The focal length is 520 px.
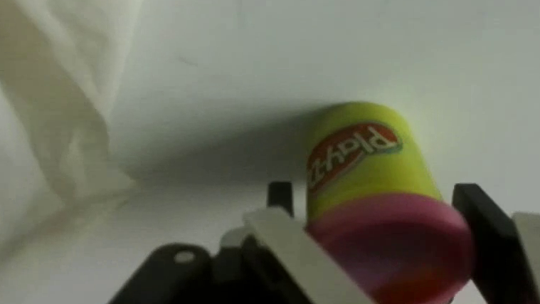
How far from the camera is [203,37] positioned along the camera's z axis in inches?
6.35

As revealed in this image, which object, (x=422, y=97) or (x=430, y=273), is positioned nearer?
(x=430, y=273)

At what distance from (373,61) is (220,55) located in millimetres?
49

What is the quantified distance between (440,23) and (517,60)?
3.1 cm

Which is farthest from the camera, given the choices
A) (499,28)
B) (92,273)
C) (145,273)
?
(92,273)

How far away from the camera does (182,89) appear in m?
0.175

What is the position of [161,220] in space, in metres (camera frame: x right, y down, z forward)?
(-0.045, 0.028, 0.218)

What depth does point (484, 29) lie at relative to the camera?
16.0 centimetres

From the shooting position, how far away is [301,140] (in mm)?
188

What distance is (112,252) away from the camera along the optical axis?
232mm

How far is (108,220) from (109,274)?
3.7 centimetres

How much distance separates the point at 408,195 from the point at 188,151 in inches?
3.64

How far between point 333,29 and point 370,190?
55mm

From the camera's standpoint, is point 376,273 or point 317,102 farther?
point 317,102

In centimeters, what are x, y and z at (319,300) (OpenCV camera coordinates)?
(0.9, 2.6, 9.1)

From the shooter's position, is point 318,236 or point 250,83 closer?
point 318,236

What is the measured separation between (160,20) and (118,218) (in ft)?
0.311

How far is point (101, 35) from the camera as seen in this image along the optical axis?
0.130m

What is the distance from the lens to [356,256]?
13.0 cm

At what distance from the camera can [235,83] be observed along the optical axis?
6.80 inches

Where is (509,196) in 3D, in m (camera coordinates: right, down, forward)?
(0.097, 0.018, 0.210)

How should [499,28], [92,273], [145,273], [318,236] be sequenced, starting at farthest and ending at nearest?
1. [92,273]
2. [499,28]
3. [318,236]
4. [145,273]

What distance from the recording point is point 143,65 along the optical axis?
6.60 inches
